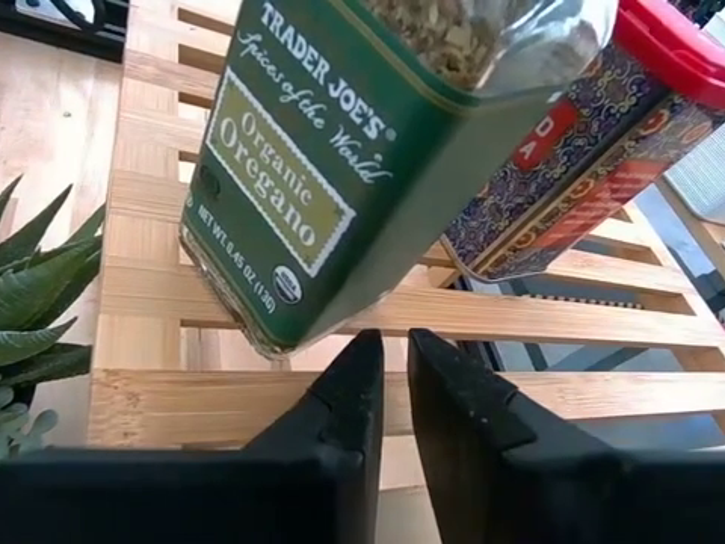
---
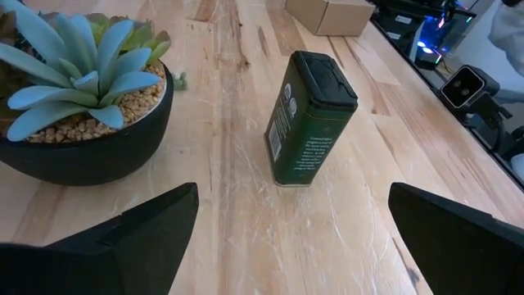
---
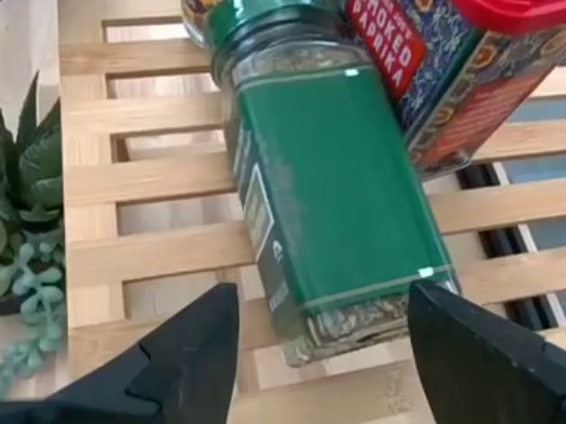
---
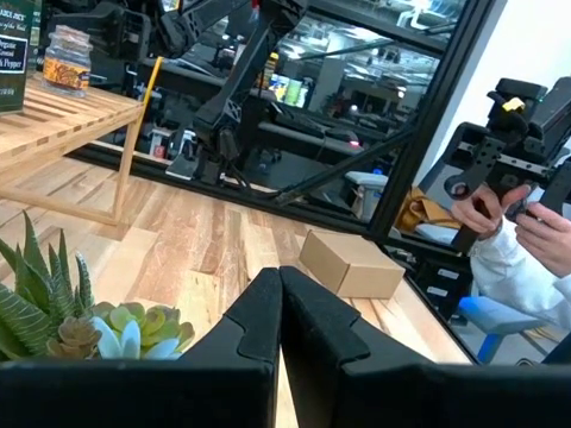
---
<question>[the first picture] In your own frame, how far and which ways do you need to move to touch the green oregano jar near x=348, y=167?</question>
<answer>left by 10 millimetres, up by 45 millimetres and back by 24 millimetres</answer>
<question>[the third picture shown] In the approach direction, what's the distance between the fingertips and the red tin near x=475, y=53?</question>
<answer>18 millimetres</answer>
